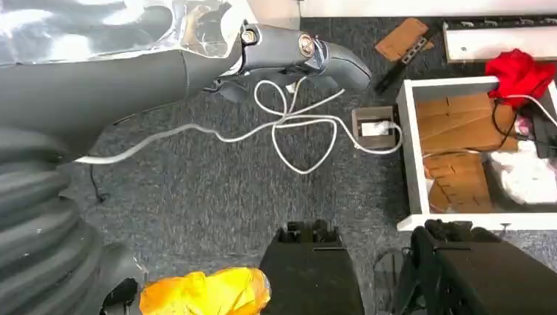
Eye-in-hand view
[INFO] point (501,118) or point (317,274) farther away: point (501,118)
[INFO] point (455,233) or point (181,163) farther away: point (181,163)
[INFO] point (185,208) observed depth: 31 inches
[INFO] range to point (247,112): 33 inches
[INFO] measured distance point (381,170) to point (247,112): 15 inches
[INFO] point (381,170) depth value: 29 inches
